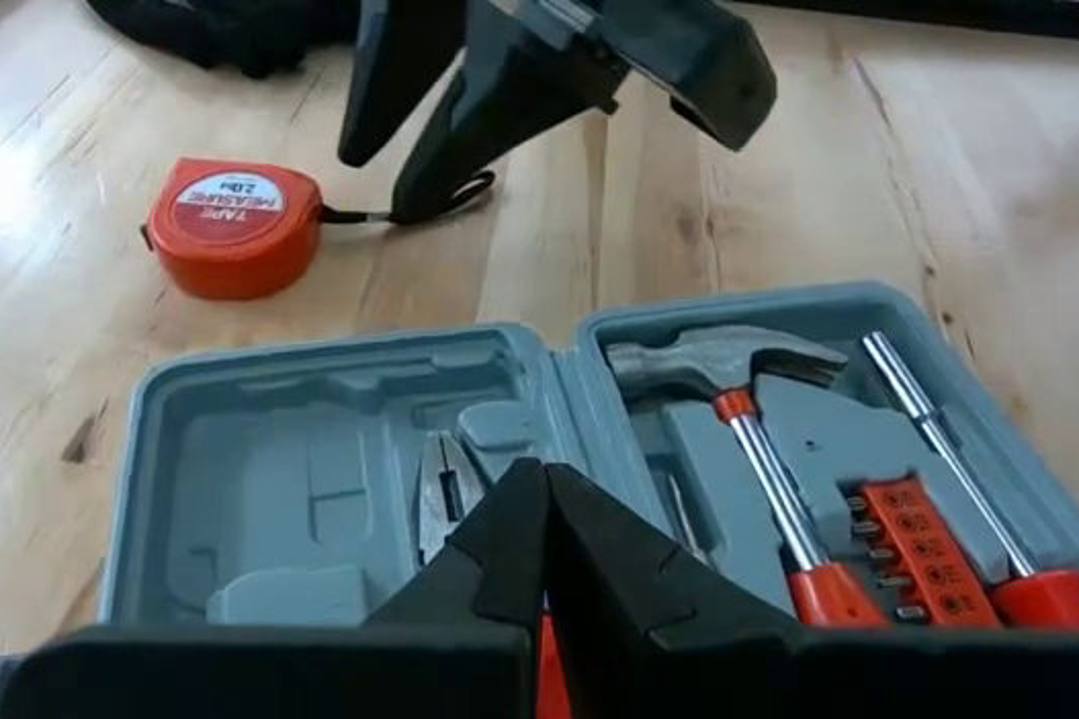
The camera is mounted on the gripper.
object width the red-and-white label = 40 millimetres
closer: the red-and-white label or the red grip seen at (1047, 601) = the red grip
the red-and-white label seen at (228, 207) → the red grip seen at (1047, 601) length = 274 millimetres
